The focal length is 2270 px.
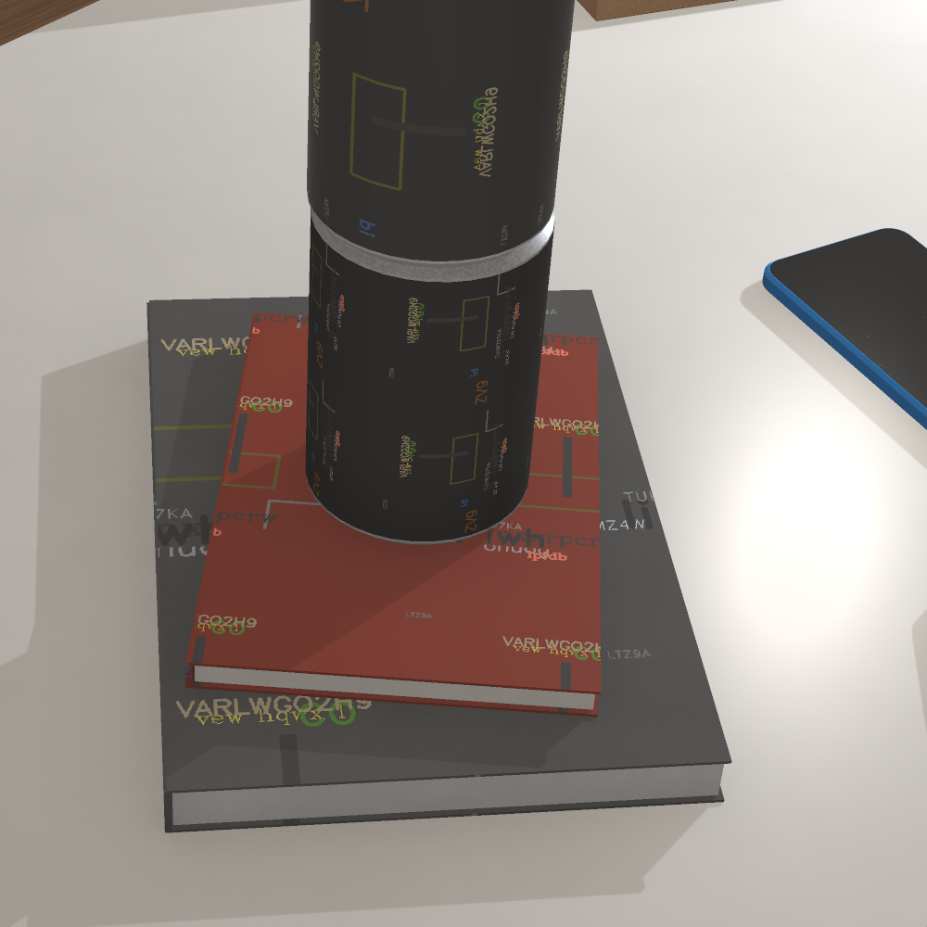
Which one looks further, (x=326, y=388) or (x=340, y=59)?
(x=326, y=388)

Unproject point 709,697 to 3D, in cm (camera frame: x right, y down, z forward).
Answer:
(7.6, 7.2, 69.8)

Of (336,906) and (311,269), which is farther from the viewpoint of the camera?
(311,269)

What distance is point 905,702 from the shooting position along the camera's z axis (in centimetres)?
72.7

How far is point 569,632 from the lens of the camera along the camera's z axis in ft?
2.300

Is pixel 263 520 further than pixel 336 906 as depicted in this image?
Yes

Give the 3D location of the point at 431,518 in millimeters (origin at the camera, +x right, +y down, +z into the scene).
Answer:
(-10, 17, 716)

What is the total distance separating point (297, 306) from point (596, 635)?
0.689 feet

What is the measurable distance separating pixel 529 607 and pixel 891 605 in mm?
134

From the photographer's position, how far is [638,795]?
2.247ft

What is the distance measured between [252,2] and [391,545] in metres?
0.423

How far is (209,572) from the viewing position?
0.712 m

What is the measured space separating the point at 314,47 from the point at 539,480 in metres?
0.185

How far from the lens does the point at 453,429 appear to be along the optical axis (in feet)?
2.281

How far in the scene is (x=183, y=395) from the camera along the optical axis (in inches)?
31.47

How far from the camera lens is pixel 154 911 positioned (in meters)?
0.643

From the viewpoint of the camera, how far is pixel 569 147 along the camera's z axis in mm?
980
